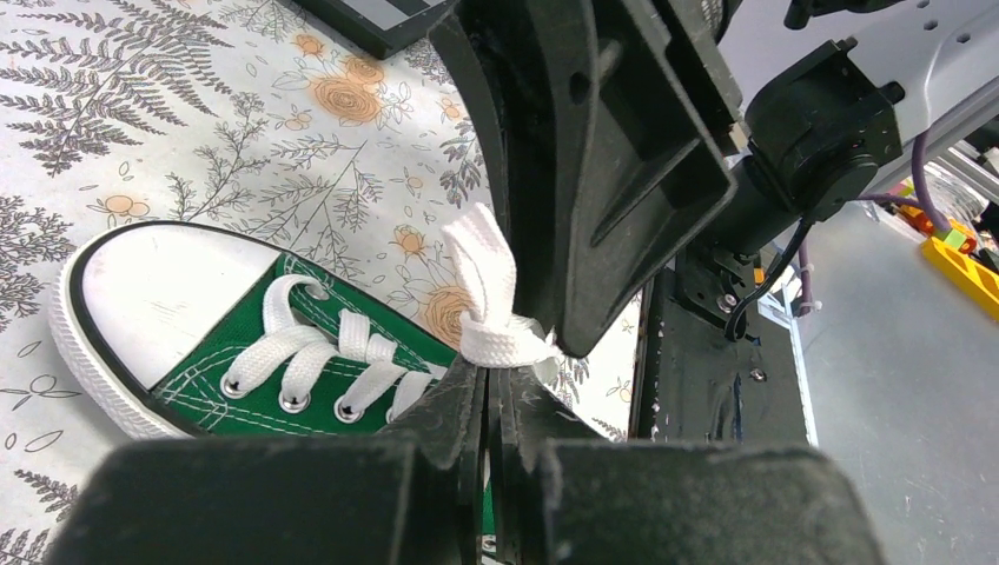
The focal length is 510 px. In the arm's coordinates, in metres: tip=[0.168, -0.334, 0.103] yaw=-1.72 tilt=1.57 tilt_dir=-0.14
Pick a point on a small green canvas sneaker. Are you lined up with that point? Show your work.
Small green canvas sneaker: at (219, 341)
Where the gripper would land, going straight down: (406, 460)
Error right in the image ≈ -0.077 m
Error up in the image ≈ 0.011 m
Image right, in the arm's axes = (cos(yaw), sin(yaw)) = (cos(-1.72), sin(-1.72)) = (-0.149, -0.989)
Image up, in the arm's axes = (-sin(yaw), cos(yaw)) = (0.989, -0.149)
Move = error right × image right + error up × image up = -0.077 × (-0.149, -0.989) + 0.011 × (0.989, -0.149) = (0.022, 0.075) m
Target = tip + move = (0.168, -0.334) + (0.022, 0.075) = (0.190, -0.259) m
Length of the move = √(0.022² + 0.075²) = 0.078 m
Lined up (within 0.02 m)? 0.078 ≥ 0.02, so no
